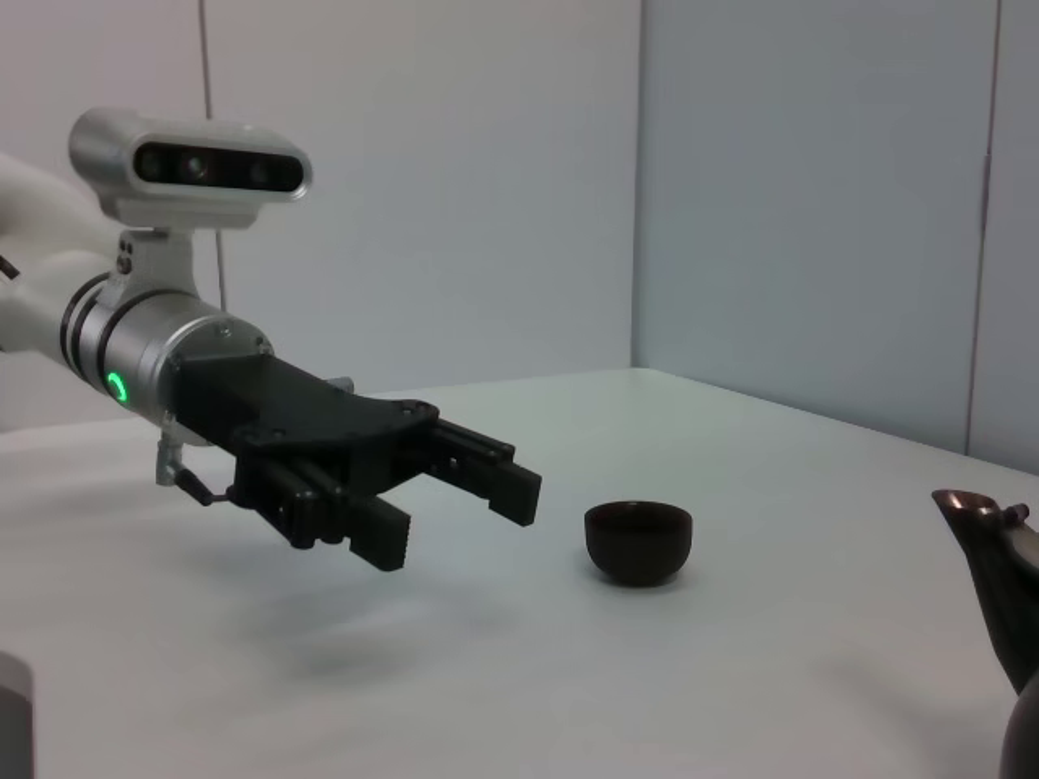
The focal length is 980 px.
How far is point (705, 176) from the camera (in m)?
0.874
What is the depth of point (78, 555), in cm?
49.1
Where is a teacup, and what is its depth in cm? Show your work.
Pixel: (637, 541)
Endpoints: (586, 544), (690, 544)
Span in pixels = 690 − 586 = 104 px
Actual span ≈ 4.8 cm
Depth = focal length × actual span ÷ span in pixels = 980 × 4.8 ÷ 104 = 45.2 cm
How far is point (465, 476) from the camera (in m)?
0.399
